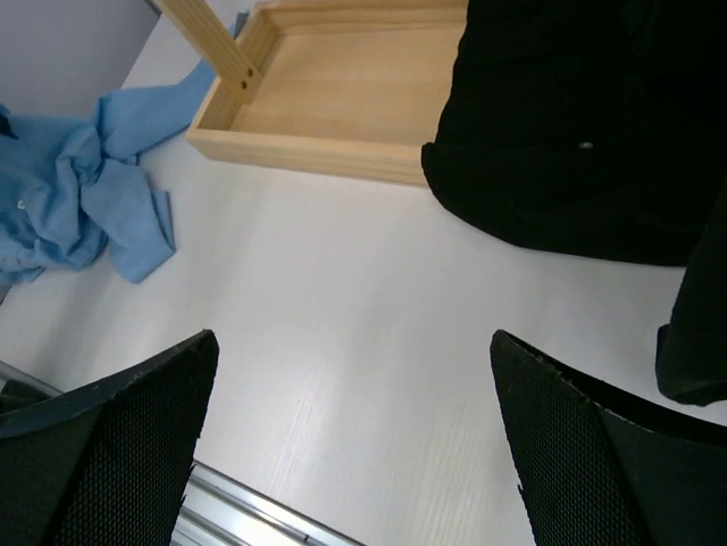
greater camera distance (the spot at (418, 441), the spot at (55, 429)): The spot at (418, 441).
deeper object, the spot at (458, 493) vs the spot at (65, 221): The spot at (65, 221).
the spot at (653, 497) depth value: 3 inches.
